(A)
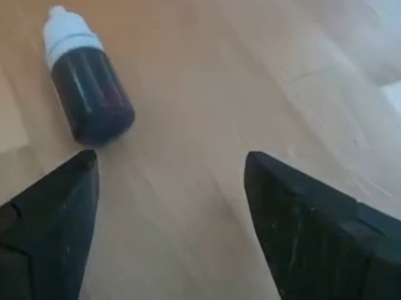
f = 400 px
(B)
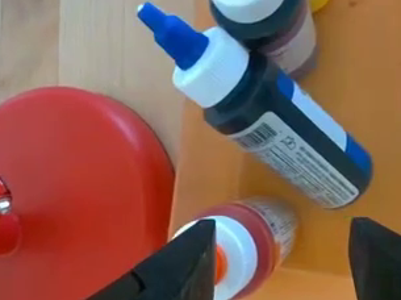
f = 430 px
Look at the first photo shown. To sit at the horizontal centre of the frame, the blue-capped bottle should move right.
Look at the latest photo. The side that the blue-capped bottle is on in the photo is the right.
